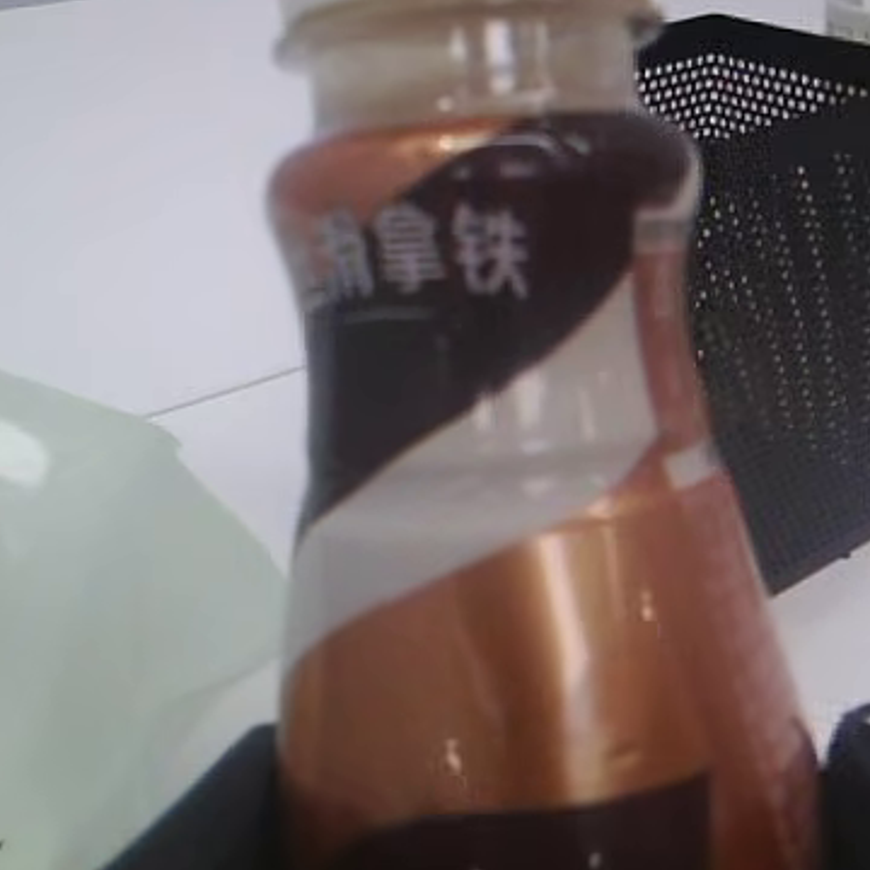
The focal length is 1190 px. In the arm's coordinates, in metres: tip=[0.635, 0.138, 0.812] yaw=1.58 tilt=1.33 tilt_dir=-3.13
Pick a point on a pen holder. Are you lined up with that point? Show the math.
Pen holder: pixel (820, 279)
Where the gripper would land if it went straight down: (564, 817)
Gap right in the image ≈ 0.049 m
Gap up in the image ≈ 0.128 m
Image right, in the arm's axes = (cos(yaw), sin(yaw)) = (cos(1.58), sin(1.58)) = (-0.009, 1.000)
Image up, in the arm's axes = (-sin(yaw), cos(yaw)) = (-1.000, -0.009)
Move = gap right * image right + gap up * image up = 0.049 * (-0.009, 1.000) + 0.128 * (-1.000, -0.009) = (-0.128, 0.048) m
New position = tip + move = (0.635, 0.138) + (-0.128, 0.048) = (0.507, 0.186) m
Distance to move = sqrt((-0.128)^2 + 0.048^2) = 0.137 m
Lined up (within 0.02 m)? 0.137 >= 0.02, so no
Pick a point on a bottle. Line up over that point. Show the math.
Bottle: pixel (518, 687)
Where the gripper would land if it went straight down: (564, 817)
Gap right in the image ≈ -0.004 m
Gap up in the image ≈ -0.018 m (measured parallel to the ground, though from here the point appears above the landing spot)
Image right, in the arm's axes = (cos(yaw), sin(yaw)) = (cos(1.58), sin(1.58)) = (-0.009, 1.000)
Image up, in the arm's axes = (-sin(yaw), cos(yaw)) = (-1.000, -0.009)
Move = gap right * image right + gap up * image up = -0.004 * (-0.009, 1.000) + (-0.018) * (-1.000, -0.009) = (0.018, -0.004) m
New position = tip + move = (0.635, 0.138) + (0.018, -0.004) = (0.653, 0.134) m
Distance to move = sqrt(0.018^2 + (-0.004)^2) = 0.018 m
Lined up already (within 0.02 m)? 0.018 < 0.02, so yes
